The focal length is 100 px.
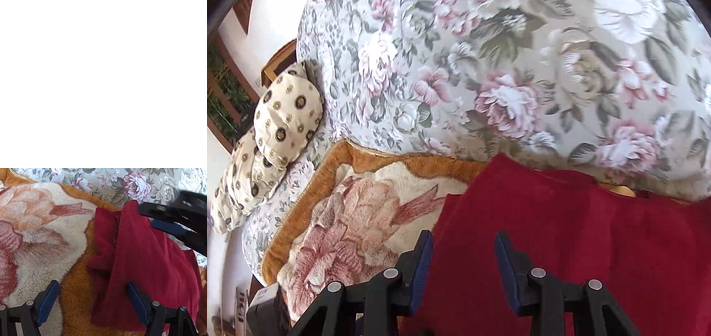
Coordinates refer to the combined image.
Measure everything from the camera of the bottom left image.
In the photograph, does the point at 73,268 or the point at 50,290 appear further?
the point at 73,268

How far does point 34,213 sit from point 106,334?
22.0 cm

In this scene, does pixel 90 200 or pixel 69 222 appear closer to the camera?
pixel 69 222

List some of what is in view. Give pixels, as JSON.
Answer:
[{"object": "dark red garment", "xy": [148, 264]}]

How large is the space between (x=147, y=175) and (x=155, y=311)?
0.298 metres

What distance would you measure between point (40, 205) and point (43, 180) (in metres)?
0.149

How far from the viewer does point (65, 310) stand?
10.1 cm

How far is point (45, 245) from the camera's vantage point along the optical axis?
12.9cm

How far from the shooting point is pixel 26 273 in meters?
0.099

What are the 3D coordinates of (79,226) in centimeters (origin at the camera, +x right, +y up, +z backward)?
(-4.0, 4.4, -17.5)

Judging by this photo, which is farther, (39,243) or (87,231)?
(87,231)

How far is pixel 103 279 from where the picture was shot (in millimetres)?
139

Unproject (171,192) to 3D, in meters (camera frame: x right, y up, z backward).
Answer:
(0.204, 0.174, -0.224)

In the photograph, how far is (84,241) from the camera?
0.163 metres

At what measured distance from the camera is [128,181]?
0.727 feet

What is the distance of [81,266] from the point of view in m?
0.139

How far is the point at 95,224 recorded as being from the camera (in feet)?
0.613

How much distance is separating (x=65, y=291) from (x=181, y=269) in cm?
27.7
